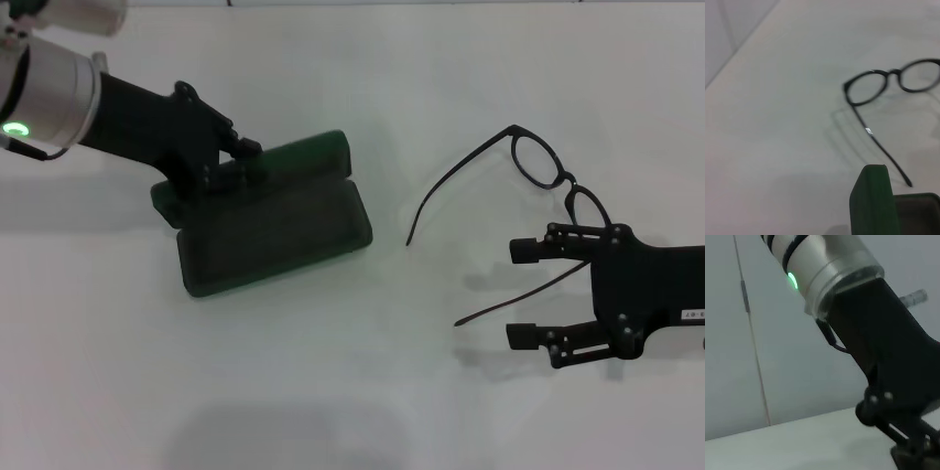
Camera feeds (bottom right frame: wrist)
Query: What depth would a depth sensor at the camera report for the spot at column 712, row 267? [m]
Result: 0.770
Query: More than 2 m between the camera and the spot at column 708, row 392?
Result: no
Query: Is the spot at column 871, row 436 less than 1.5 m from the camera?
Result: yes
